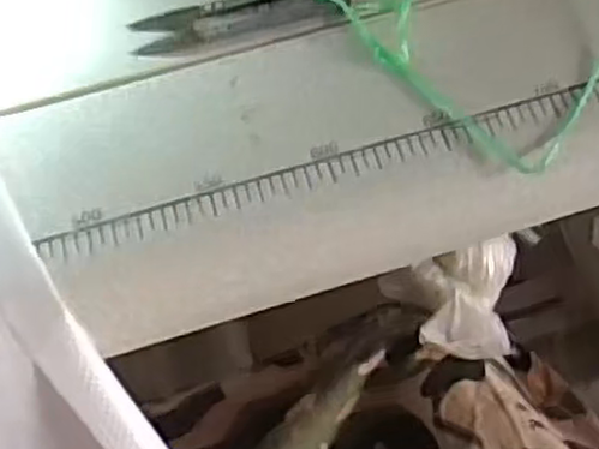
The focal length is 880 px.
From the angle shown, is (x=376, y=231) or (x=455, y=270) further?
(x=455, y=270)

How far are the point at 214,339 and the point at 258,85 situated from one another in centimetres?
53.0

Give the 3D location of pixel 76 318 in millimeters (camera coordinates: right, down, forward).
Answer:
(-86, 36, 355)

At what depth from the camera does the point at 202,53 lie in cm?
39.0

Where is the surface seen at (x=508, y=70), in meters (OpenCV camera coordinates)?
(0.090, -0.066, 0.370)

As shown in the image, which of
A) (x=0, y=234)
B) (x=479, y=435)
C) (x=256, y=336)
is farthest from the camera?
(x=256, y=336)

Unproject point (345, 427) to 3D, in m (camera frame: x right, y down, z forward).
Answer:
(0.028, 0.118, 0.524)

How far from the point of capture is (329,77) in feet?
1.247

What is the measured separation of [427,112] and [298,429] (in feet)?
0.703

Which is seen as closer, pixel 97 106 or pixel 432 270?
pixel 97 106

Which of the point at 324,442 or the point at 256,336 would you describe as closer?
the point at 324,442

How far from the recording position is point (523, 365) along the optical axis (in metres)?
0.557

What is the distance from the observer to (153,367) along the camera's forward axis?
0.868 meters

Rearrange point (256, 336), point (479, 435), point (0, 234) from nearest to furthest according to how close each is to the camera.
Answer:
point (0, 234)
point (479, 435)
point (256, 336)

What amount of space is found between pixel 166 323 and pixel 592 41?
0.216 metres

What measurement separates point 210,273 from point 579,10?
0.198 meters

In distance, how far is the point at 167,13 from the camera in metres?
0.405

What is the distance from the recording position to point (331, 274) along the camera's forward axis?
0.366 metres

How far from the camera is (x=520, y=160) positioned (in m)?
0.352

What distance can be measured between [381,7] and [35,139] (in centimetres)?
15.9

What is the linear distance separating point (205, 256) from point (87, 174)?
61 millimetres

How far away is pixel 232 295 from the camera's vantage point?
14.25 inches

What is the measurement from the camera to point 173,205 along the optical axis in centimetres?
35.8
